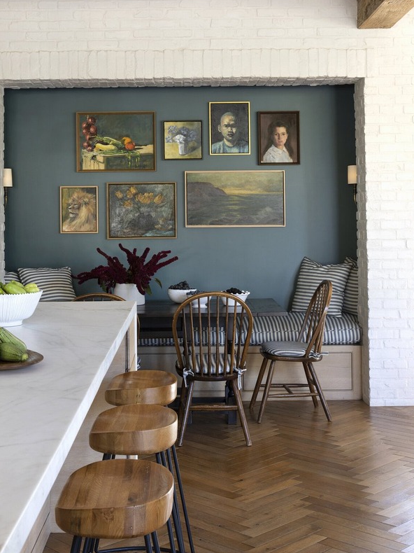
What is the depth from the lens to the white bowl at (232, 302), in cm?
470.9
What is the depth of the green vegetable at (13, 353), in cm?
173.2
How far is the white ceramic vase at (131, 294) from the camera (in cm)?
477.3
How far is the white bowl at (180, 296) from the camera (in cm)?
487.9
